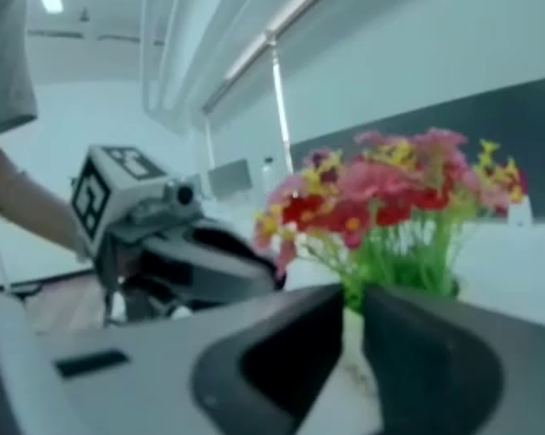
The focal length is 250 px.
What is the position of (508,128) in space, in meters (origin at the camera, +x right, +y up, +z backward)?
(0.395, 0.140, -0.275)

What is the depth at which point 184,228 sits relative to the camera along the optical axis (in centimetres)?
23.7

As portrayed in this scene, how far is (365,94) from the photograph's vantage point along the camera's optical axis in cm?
92.2

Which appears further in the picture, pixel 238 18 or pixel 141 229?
pixel 238 18

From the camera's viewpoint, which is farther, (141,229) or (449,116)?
(449,116)

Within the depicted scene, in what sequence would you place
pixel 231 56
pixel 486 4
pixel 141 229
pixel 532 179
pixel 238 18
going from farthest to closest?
pixel 231 56
pixel 238 18
pixel 486 4
pixel 532 179
pixel 141 229

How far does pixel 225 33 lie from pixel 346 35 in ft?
4.70

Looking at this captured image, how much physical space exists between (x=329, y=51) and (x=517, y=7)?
89.7cm

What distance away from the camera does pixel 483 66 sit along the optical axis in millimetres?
455

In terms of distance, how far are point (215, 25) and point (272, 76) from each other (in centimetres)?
80.0

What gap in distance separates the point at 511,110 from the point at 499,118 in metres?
0.03

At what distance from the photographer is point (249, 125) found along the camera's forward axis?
2184 millimetres

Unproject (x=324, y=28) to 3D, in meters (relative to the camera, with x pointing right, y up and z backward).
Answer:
(0.221, 0.983, -1.038)

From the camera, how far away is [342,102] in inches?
42.10

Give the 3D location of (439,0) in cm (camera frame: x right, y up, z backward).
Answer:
(51.4, 71.9, -48.9)

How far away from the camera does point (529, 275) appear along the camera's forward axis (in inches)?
7.83

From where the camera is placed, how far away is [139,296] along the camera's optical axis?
20.5cm

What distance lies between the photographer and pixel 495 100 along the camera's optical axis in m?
0.28

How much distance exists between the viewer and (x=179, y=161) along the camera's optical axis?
4741mm

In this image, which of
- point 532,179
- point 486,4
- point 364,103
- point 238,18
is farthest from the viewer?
point 238,18

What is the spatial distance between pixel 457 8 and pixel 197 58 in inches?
103.75

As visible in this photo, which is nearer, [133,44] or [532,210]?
[532,210]

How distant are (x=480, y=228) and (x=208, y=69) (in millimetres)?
2893
